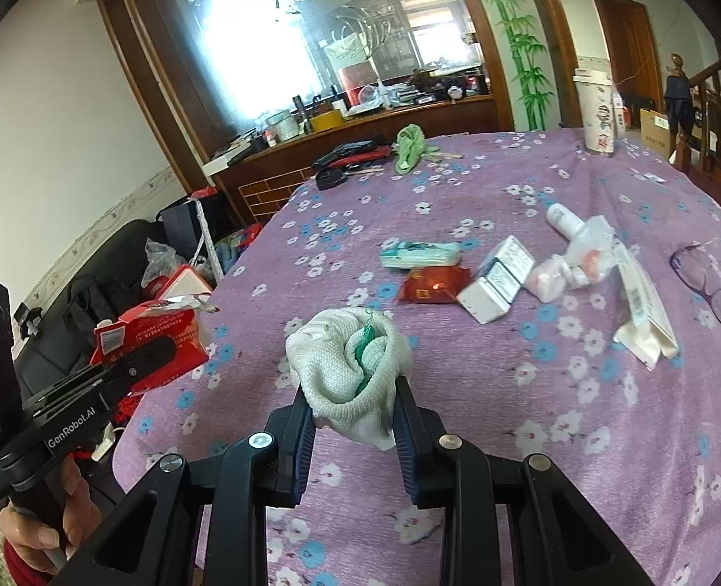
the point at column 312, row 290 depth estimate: 0.37 m
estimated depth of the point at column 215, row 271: 1.01 m
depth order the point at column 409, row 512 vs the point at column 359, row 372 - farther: The point at column 409, row 512
